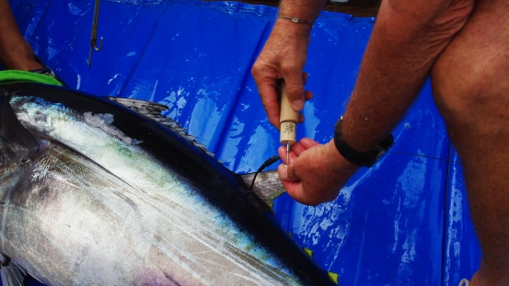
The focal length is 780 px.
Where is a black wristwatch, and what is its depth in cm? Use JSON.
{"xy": [355, 154], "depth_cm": 106.6}
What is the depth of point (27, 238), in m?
1.27
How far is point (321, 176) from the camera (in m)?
1.12
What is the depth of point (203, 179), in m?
1.25
